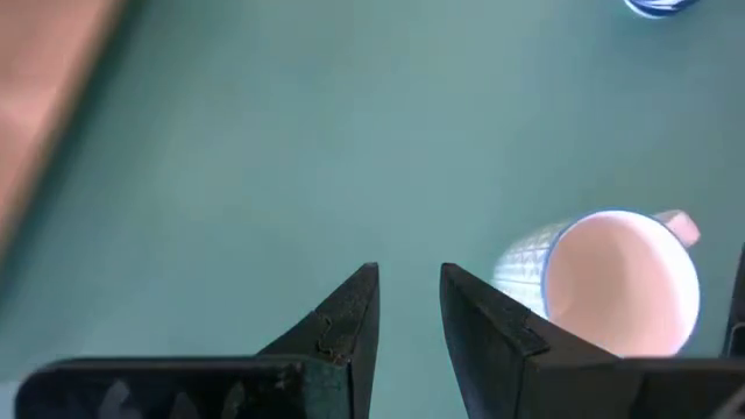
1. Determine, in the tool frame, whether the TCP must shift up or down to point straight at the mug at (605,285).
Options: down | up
down
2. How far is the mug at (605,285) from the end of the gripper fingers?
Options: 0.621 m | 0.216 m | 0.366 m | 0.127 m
0.216 m
